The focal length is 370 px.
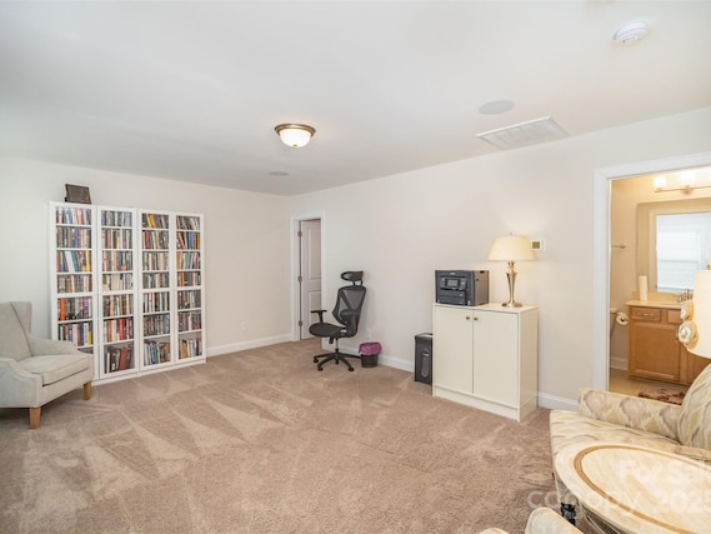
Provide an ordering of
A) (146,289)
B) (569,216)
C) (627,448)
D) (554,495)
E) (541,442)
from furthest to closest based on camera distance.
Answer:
(146,289) → (569,216) → (541,442) → (554,495) → (627,448)

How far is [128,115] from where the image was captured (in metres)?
2.67

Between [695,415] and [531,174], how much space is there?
232cm

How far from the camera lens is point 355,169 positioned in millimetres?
4321

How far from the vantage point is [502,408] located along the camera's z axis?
3.20 m

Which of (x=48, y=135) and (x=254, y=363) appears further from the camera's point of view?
(x=254, y=363)

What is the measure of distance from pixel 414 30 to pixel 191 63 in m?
1.17

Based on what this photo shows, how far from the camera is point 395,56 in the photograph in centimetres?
196

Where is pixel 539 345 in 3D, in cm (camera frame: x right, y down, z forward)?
(169, 73, 348)

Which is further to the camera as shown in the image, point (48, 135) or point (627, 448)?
point (48, 135)

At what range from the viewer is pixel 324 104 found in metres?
2.52

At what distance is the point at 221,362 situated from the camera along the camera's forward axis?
191 inches

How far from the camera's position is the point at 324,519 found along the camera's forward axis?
192 centimetres

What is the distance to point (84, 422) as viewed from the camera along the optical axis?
3.06m

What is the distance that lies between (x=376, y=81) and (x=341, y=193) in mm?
3065

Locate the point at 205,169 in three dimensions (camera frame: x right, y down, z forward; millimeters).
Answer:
(-1721, -1118, 4257)

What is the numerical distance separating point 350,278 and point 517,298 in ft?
6.97

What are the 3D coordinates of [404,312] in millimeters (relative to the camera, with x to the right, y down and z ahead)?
(594, 551, 4598)

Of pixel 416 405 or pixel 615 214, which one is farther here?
pixel 615 214

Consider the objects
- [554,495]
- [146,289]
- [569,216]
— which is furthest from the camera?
[146,289]

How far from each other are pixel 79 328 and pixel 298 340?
2.98 m

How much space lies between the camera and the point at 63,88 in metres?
2.25

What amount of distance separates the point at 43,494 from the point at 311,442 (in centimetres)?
160
